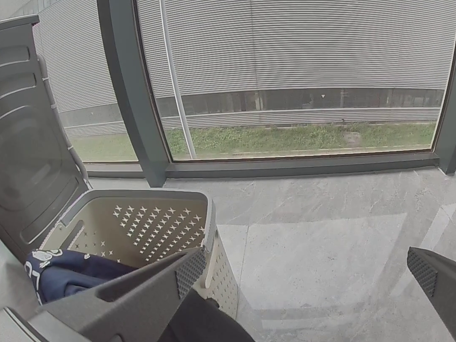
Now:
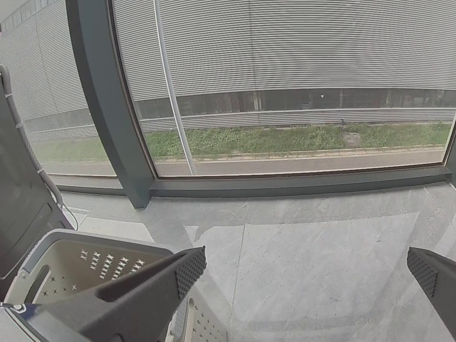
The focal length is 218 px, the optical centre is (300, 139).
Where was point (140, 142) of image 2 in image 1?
[159, 128]
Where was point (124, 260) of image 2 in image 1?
[155, 212]
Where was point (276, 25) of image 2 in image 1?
[282, 26]
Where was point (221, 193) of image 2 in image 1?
[230, 174]
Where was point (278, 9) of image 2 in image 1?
[283, 12]
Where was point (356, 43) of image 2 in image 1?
[350, 42]
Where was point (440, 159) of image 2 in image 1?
[429, 146]
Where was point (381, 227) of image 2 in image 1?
[374, 202]
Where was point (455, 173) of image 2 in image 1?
[442, 158]
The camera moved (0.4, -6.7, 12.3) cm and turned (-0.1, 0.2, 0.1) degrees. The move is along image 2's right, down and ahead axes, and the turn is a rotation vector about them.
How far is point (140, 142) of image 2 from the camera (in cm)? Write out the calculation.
Same point in image 1: (159, 128)
Lens distortion: too large to triangulate
Depth ≈ 82.4 cm
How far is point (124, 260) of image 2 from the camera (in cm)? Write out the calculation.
Same point in image 1: (155, 212)
Lens distortion: too large to triangulate
Depth ≈ 32.2 cm
